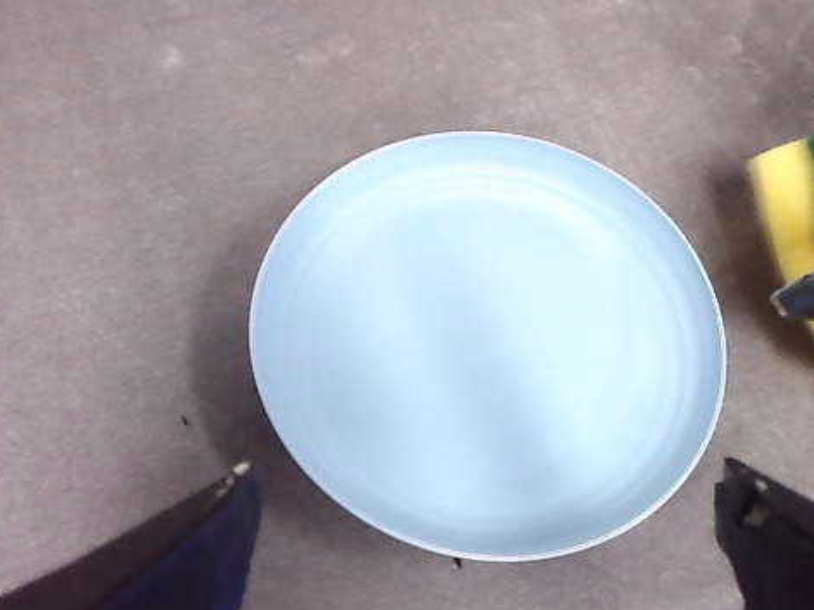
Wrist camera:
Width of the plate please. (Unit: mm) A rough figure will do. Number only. 200
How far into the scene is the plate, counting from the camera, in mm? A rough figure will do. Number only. 350
